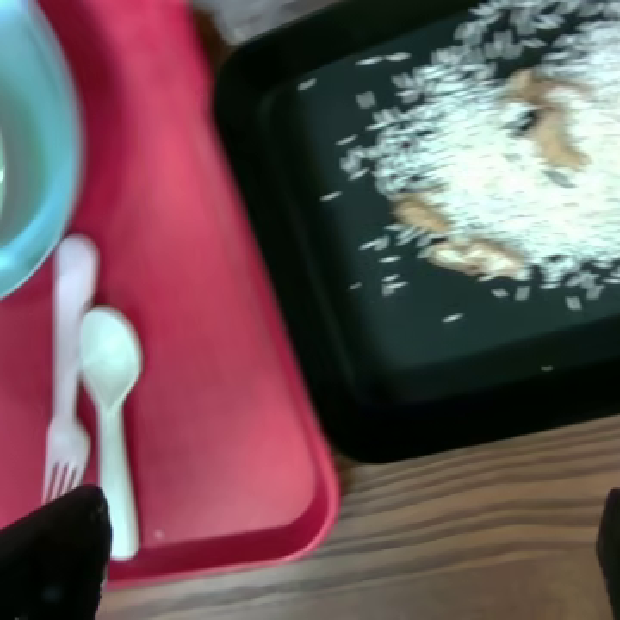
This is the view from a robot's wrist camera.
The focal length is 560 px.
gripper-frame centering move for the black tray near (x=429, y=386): 37 mm right and 80 mm down
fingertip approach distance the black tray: 166 mm
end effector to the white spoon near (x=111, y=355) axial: 186 mm
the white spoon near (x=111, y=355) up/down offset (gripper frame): 74 mm down
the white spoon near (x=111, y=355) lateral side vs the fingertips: Left
